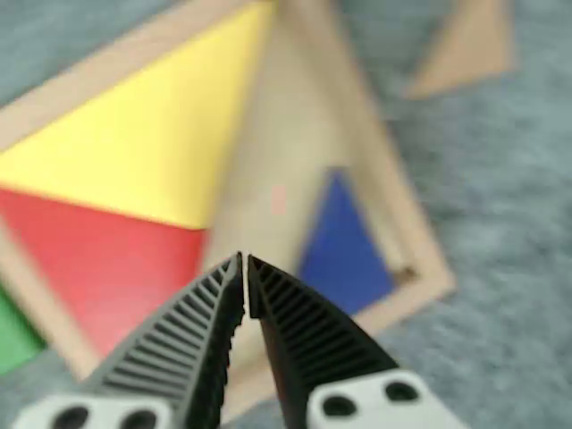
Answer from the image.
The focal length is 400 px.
The spot at (466, 190) lies at roughly 143 millimeters from the camera.
The distance between the lens and the spot at (407, 197) is 134 millimeters.
The spot at (514, 75) lies at roughly 137 millimeters from the camera.
Measured point to point, the spot at (499, 372) and the spot at (466, 190) are 74 millimeters apart.
From where the picture was taken, the spot at (150, 69) is about 117 millimeters away.
The spot at (351, 246) and the spot at (407, 197) sit about 25 millimeters from each other.
